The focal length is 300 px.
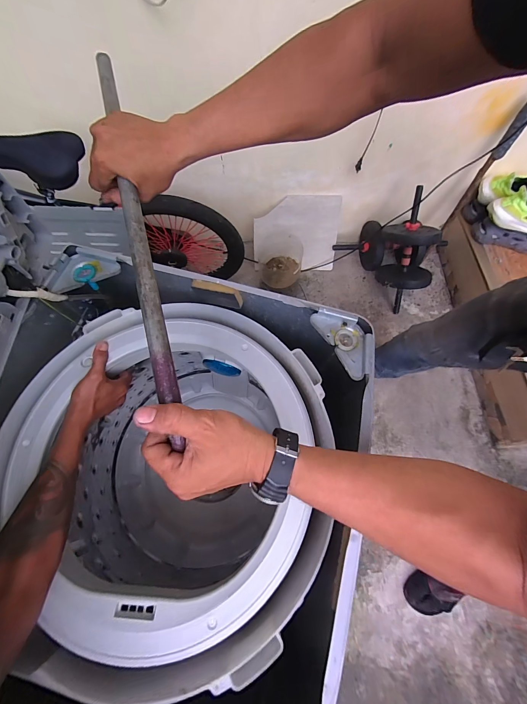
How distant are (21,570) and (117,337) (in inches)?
11.61

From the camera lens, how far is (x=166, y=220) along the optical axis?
1022mm

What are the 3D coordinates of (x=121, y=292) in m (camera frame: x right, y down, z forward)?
(-0.299, -0.133, 0.637)

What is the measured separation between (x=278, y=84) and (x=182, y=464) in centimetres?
38.4

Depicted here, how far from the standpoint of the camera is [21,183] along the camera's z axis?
2.648 feet

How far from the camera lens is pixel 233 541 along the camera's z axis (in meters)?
0.80

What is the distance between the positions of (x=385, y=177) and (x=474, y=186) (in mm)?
320

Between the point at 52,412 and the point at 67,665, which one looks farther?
the point at 52,412

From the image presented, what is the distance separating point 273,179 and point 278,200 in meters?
0.11

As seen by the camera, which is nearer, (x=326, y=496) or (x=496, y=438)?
(x=326, y=496)

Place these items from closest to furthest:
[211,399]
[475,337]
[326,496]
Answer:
[326,496] → [475,337] → [211,399]

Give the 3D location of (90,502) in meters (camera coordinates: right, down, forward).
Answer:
(-0.350, 0.295, 0.660)

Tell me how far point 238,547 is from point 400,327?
1004 millimetres

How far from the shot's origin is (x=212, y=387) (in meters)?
0.90

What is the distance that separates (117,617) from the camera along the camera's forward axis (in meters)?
0.40

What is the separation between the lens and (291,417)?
0.47 meters

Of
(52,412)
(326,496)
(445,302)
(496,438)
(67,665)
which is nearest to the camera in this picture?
(326,496)

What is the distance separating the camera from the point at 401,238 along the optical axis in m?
1.04

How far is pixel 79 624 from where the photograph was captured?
39.0cm

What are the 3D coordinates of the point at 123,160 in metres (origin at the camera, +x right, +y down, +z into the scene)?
(-0.159, -0.223, 0.326)

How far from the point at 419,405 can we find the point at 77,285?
1191 millimetres

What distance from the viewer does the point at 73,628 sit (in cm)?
38.8

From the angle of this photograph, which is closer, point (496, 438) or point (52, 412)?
point (52, 412)
